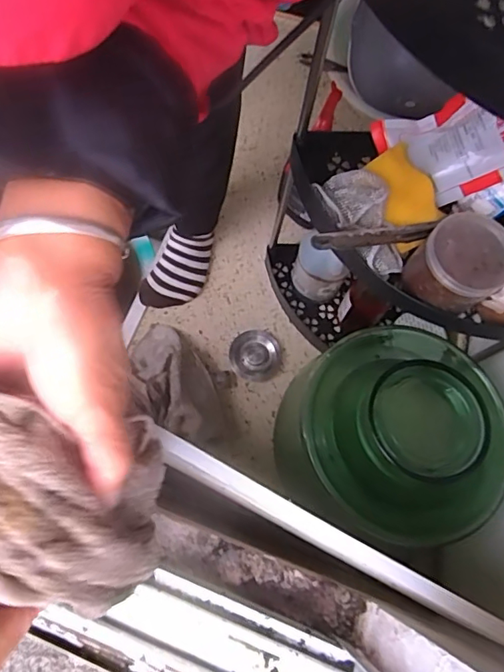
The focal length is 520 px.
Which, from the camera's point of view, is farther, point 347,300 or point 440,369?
point 347,300

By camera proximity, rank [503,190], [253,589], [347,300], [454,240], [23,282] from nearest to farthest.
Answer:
[23,282]
[253,589]
[454,240]
[503,190]
[347,300]

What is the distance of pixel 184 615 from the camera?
14.53 inches

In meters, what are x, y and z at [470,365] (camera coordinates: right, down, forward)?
(0.238, 0.028, 0.583)

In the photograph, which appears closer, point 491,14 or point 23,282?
point 23,282

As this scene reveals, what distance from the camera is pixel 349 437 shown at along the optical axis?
0.58m

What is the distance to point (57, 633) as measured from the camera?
1.230 feet

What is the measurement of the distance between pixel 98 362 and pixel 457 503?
1.452ft

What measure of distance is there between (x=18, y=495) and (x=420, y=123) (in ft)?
1.82

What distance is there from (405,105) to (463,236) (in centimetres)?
50.0

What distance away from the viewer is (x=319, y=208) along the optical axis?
576 mm

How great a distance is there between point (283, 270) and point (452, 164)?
1.277ft

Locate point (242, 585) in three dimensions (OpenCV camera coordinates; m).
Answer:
(-0.007, 0.175, 0.396)

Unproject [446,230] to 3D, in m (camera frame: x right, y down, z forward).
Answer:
(0.185, -0.103, 0.493)

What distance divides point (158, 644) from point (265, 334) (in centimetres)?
52.5

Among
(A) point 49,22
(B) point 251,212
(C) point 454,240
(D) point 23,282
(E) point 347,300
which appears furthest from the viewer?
(B) point 251,212

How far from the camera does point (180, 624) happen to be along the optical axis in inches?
14.58

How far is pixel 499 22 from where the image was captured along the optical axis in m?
0.28

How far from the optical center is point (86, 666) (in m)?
0.37

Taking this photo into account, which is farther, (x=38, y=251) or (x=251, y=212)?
(x=251, y=212)

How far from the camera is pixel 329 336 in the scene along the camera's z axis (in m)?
0.87

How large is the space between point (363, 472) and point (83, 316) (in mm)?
422

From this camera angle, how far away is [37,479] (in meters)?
0.22
